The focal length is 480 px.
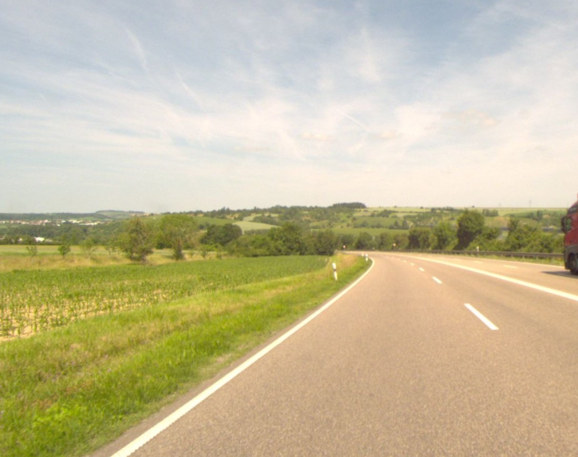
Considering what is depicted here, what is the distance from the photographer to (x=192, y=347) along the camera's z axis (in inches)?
334

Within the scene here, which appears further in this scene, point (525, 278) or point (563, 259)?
point (563, 259)

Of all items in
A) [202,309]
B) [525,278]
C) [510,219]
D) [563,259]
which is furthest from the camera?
[510,219]

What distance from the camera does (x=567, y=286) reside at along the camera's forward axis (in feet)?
52.6

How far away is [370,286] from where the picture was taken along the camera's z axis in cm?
2105

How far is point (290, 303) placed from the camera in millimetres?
14437

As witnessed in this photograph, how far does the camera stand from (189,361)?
740 cm

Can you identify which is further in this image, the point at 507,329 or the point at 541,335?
the point at 507,329

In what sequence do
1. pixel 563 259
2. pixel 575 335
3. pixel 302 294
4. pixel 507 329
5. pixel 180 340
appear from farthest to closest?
pixel 563 259 → pixel 302 294 → pixel 180 340 → pixel 507 329 → pixel 575 335

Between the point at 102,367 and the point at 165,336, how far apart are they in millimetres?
2010

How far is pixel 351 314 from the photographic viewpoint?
482 inches

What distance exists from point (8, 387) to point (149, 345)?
3170 mm

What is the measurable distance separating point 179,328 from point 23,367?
3405 millimetres

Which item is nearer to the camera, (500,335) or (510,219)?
(500,335)

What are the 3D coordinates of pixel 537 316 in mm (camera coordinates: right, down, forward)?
(5682, 1999, 9909)

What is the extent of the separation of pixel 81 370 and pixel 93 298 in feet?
47.0

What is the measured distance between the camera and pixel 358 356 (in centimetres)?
730

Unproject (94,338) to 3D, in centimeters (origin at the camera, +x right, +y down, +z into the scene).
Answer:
(-349, 213, 1004)

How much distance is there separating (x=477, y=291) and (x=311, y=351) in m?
10.2

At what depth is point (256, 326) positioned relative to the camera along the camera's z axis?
35.1ft

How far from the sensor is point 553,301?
1210 centimetres

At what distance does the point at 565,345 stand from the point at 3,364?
8762 mm

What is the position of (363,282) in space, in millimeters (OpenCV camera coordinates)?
(3921, 2714, 23806)
